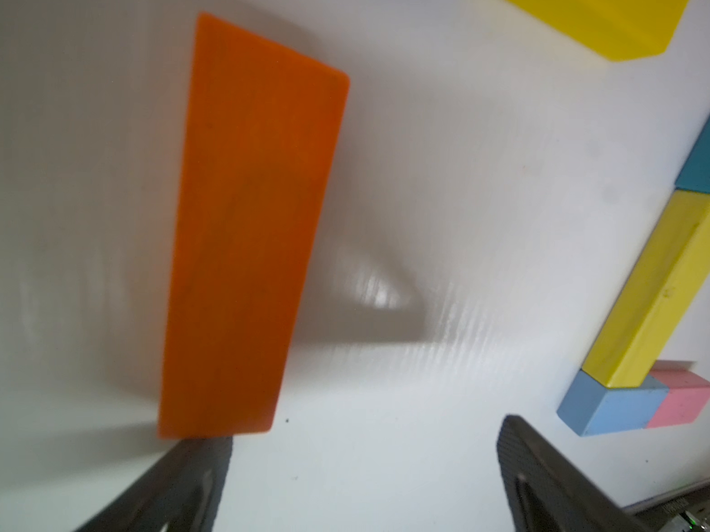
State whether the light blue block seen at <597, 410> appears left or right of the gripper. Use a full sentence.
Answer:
In the photo, the light blue block seen at <597, 410> is found to the right of the gripper.
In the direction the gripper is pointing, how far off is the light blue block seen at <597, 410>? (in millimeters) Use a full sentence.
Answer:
Ignoring sideways offset, the light blue block seen at <597, 410> is ahead of the fingertips along the approach axis by 40 millimeters.
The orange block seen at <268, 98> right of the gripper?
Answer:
No
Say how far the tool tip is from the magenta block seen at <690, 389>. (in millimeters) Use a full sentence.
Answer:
The gap from the gripper tips to the magenta block seen at <690, 389> is around 211 millimeters.
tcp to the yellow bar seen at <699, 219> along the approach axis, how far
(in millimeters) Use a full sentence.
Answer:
Depth-wise, along the approach, the yellow bar seen at <699, 219> lies in front of the fingers by 55 millimeters.
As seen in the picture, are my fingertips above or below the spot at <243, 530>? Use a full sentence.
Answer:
In the picture, the fingertips are above the spot at <243, 530>.
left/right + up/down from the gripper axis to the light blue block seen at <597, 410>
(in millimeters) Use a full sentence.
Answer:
To center the light blue block seen at <597, 410> on the tool axis, the gripper moves 114 millimeters right and 42 millimeters down.
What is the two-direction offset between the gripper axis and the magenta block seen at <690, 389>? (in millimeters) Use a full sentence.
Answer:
The alignment correction needed for the magenta block seen at <690, 389> in gripper coordinates is 192 millimeters right and 57 millimeters down.
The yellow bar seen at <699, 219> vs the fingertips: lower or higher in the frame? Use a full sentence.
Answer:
The yellow bar seen at <699, 219> is higher in the frame.
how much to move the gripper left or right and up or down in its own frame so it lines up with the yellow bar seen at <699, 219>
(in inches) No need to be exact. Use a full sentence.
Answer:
The in-plane displacement from the gripper axis to the yellow bar seen at <699, 219> amounts to 5 inches right and 2 inches up.
